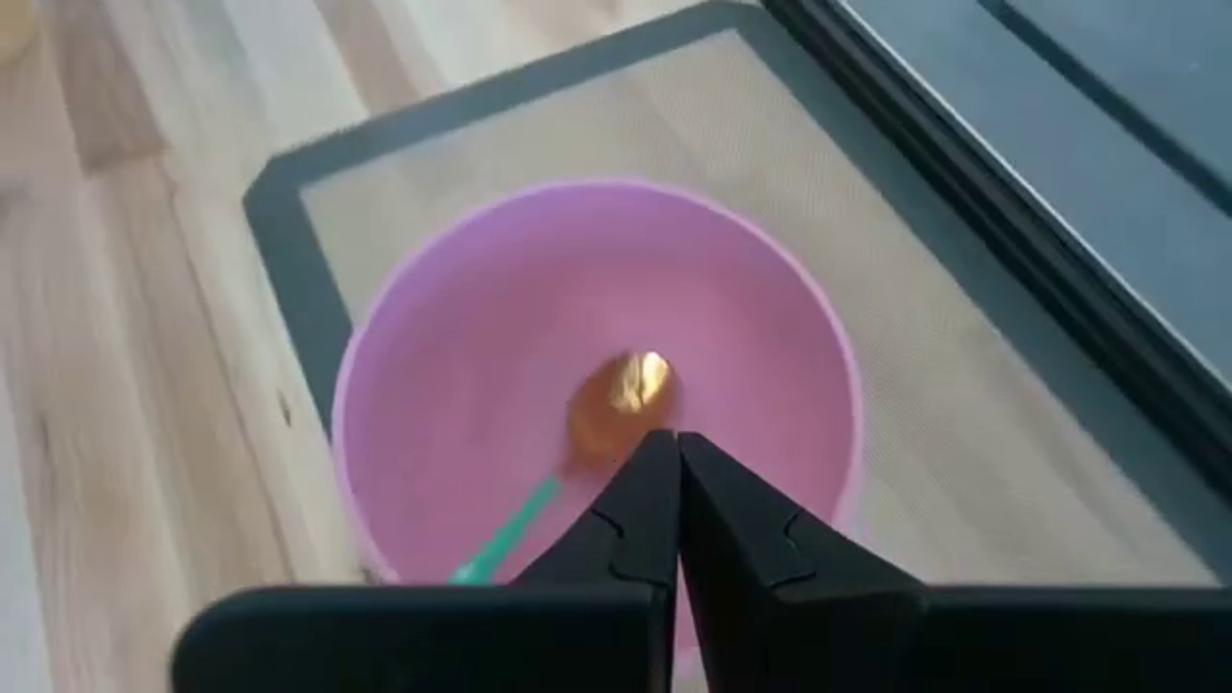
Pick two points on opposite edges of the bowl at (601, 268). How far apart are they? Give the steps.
Physical span ≈ 14.9 cm
Edges: (336, 405), (843, 336)
Apparent span = √((843 − 336)² + (405 − 336)²) = 512 px
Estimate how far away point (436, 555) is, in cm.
20.3
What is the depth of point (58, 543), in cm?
22.5
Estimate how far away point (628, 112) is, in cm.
32.1
